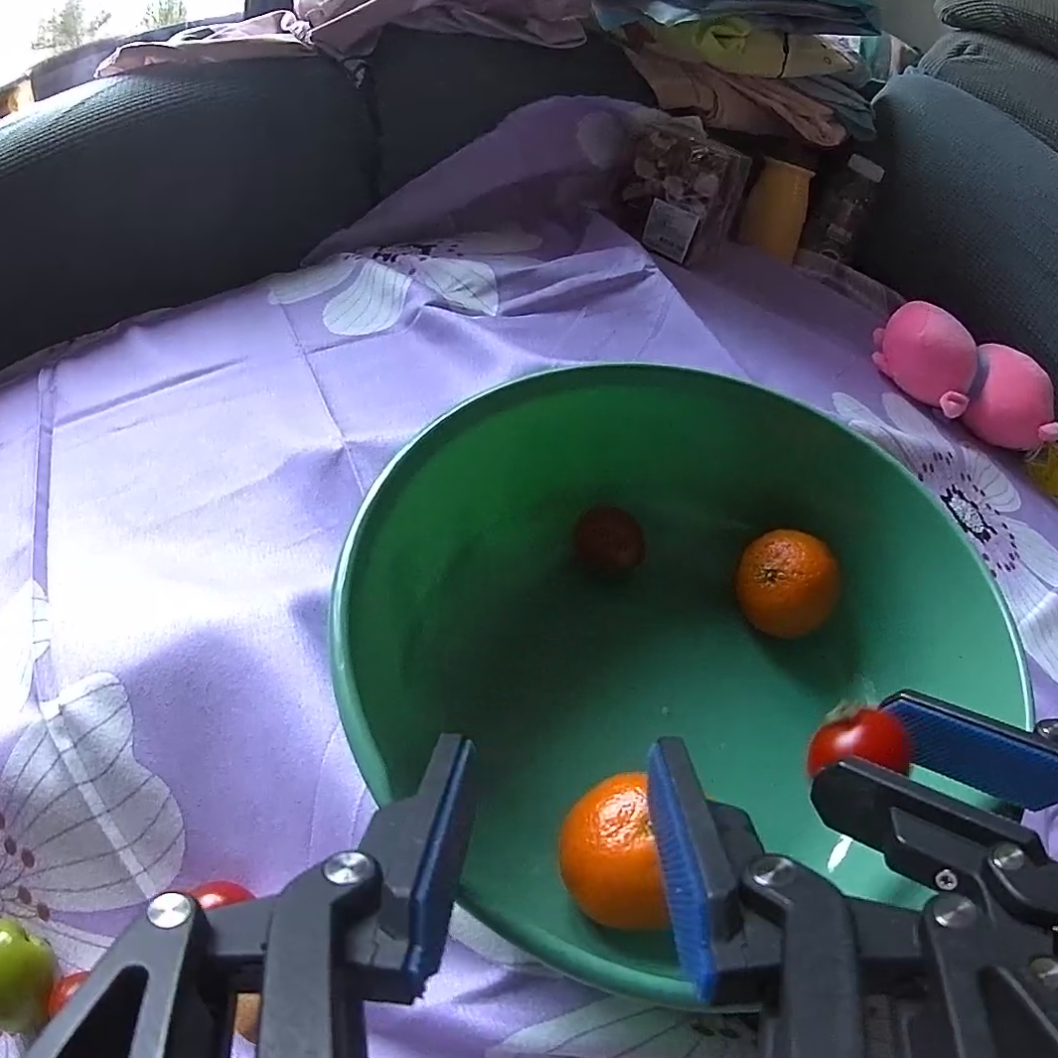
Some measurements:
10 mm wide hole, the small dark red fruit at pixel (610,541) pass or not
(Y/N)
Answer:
N
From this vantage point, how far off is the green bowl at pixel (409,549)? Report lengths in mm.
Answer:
176
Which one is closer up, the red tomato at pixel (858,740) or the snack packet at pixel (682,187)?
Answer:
red tomato
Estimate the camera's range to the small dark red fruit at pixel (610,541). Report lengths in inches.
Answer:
9
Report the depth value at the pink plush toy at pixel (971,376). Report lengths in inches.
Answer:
15
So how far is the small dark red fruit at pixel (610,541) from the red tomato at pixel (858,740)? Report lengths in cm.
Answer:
13
